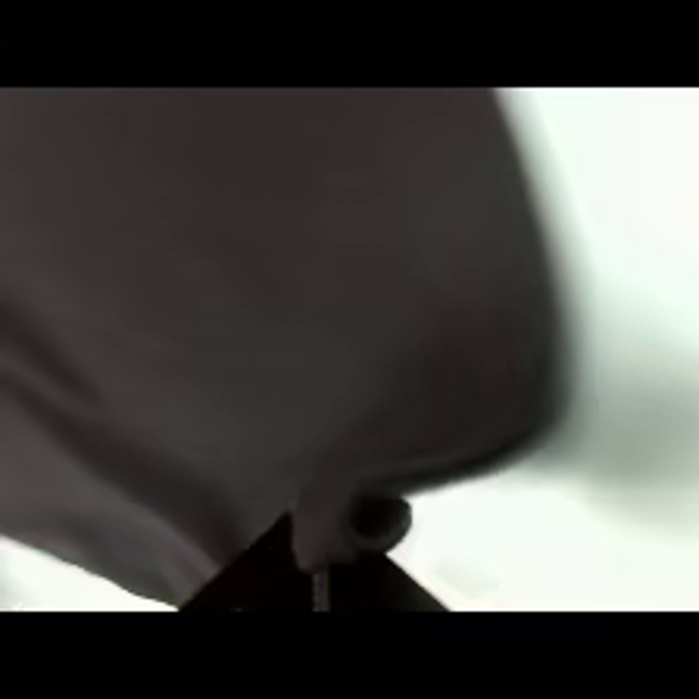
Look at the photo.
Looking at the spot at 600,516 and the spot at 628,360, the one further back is the spot at 600,516.
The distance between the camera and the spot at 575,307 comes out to 12.4 cm.
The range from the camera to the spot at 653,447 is 13.2 cm.
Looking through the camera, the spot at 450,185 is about 12.3 cm away.
